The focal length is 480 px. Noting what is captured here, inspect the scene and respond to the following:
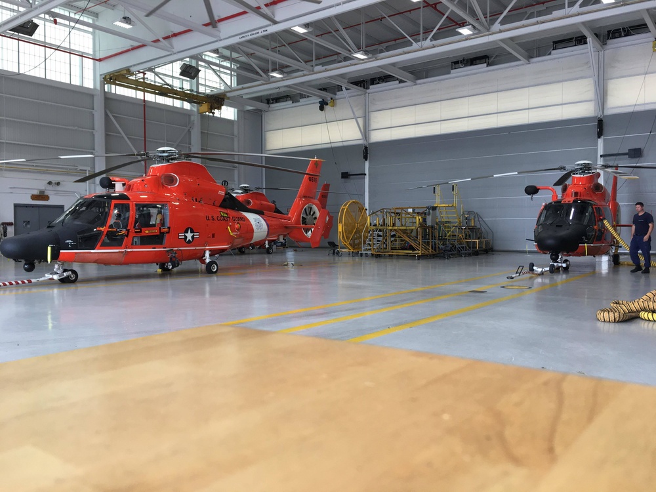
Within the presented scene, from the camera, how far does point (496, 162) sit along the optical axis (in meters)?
21.9

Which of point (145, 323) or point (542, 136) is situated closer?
point (145, 323)

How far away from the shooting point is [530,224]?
21.2 m

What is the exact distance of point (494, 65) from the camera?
22.0m

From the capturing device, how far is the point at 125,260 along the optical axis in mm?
10336

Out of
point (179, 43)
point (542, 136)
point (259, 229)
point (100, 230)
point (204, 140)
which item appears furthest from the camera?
point (204, 140)

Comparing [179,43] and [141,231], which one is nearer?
[141,231]

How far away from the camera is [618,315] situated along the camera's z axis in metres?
5.56

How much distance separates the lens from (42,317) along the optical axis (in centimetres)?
596

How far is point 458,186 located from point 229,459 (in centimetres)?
2241

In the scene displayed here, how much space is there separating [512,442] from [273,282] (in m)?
8.00

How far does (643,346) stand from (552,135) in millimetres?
18367

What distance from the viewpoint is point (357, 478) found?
2.04 m

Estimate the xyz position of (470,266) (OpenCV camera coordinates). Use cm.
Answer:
(420, 61, 1427)

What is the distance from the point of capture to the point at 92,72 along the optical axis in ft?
72.8

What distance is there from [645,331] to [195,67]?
22367 millimetres

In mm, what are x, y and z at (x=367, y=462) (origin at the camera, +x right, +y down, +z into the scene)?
(178, 975, 2180)

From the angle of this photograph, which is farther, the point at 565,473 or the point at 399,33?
the point at 399,33

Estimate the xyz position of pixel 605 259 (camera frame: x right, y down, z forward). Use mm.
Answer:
(9892, 480, 17297)

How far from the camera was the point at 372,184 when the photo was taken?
25734mm

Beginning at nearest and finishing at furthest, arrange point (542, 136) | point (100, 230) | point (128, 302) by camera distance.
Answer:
1. point (128, 302)
2. point (100, 230)
3. point (542, 136)

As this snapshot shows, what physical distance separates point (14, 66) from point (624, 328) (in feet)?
76.5

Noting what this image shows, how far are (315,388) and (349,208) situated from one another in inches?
681
